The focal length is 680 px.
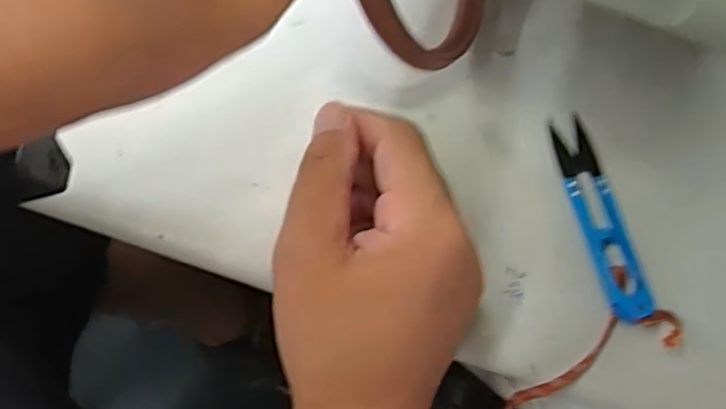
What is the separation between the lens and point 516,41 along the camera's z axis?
34.8 cm

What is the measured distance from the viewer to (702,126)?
1.103 ft

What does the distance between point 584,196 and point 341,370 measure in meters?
0.147

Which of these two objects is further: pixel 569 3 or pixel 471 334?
pixel 569 3

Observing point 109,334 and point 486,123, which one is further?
point 109,334

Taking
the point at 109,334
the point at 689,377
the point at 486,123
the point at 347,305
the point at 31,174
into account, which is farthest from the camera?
the point at 109,334

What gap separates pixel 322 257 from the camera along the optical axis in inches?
9.47

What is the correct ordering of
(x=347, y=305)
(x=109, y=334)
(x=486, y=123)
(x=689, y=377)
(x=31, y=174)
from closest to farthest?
(x=347, y=305), (x=31, y=174), (x=689, y=377), (x=486, y=123), (x=109, y=334)

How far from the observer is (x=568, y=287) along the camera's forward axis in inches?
11.59

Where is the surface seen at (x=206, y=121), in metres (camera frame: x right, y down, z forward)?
(-0.075, -0.040, 0.328)

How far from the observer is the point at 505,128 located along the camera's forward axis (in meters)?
0.328

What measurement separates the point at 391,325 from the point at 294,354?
38mm

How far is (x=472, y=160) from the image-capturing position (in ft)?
1.061

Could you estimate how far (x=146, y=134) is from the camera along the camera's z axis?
32.4cm

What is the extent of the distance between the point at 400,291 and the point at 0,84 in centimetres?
13.6

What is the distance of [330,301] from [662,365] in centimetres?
15.1

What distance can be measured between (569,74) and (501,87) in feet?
0.117

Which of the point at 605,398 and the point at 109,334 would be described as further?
the point at 109,334

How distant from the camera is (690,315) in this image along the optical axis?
0.293m

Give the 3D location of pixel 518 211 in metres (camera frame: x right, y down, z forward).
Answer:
(0.071, 0.003, 0.311)

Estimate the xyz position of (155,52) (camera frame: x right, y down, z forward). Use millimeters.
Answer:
(-58, -43, 192)

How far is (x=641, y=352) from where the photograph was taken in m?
0.290

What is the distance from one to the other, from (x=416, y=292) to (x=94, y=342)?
90.7 centimetres
